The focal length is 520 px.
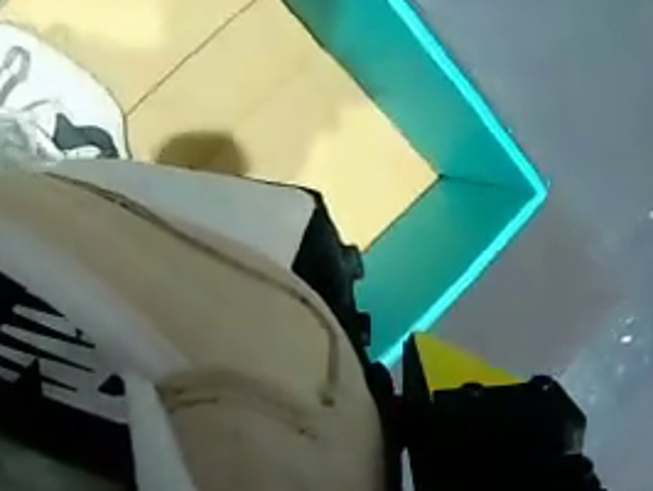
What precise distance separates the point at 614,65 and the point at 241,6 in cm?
38.8

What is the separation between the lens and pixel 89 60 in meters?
0.344

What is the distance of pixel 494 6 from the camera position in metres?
0.420

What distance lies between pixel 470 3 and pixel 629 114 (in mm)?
229

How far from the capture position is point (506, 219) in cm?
31.1

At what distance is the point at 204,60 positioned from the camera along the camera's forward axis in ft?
1.199

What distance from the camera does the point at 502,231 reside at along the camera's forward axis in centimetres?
30.6

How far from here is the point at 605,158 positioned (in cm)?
48.7

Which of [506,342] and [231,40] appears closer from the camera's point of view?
[231,40]

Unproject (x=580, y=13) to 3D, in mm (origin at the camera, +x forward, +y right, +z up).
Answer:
(443, 259, 227)

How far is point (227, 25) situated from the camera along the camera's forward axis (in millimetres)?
363

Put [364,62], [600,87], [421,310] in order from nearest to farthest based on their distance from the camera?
[421,310]
[364,62]
[600,87]

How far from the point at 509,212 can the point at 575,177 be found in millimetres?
221

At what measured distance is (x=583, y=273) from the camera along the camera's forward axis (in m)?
0.510

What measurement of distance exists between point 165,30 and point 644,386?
2.273 ft

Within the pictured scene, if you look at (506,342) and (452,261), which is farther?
(506,342)

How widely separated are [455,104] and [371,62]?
0.077 meters

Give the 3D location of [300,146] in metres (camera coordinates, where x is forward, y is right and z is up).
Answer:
(0.399, -0.020, 0.077)

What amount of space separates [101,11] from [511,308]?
45.3cm

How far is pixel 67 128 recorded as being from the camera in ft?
0.957

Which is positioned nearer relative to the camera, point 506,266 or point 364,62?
point 364,62

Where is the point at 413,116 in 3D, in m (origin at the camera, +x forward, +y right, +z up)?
(0.362, 0.063, 0.092)

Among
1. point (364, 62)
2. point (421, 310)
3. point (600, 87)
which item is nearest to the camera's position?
point (421, 310)
